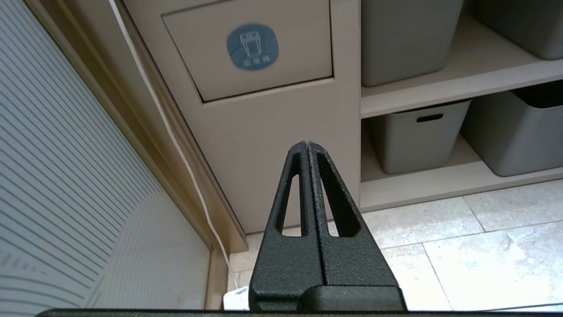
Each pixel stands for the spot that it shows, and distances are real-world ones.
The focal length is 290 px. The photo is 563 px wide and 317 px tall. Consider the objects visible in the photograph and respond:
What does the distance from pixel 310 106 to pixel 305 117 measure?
33 mm

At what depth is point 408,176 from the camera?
105.0 cm

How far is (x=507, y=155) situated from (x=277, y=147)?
0.738 m

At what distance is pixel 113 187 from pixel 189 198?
26.7 centimetres

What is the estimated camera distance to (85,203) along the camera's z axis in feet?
1.436

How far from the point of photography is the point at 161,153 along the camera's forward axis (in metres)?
0.655

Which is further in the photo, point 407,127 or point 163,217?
point 407,127

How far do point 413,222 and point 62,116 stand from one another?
976 mm

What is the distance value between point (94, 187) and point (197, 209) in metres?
0.350

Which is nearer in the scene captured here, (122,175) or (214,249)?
(122,175)

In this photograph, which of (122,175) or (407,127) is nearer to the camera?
(122,175)

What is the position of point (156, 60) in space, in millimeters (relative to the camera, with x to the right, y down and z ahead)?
(-243, -196, 555)

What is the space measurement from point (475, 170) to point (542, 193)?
0.663ft

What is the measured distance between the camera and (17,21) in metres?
0.374

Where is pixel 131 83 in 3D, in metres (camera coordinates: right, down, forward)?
(-0.282, -0.147, 0.539)

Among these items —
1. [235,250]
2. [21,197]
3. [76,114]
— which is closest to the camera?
[21,197]

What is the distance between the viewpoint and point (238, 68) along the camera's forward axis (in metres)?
0.596

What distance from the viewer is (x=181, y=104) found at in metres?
0.631

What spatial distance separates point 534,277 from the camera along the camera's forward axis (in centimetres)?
77.9

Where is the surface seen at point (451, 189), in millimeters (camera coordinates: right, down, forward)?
(579, 97, 975)

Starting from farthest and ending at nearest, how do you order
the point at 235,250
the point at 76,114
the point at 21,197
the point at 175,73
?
the point at 235,250, the point at 175,73, the point at 76,114, the point at 21,197

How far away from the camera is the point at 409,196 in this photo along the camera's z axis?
0.993m

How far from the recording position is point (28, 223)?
0.344 m
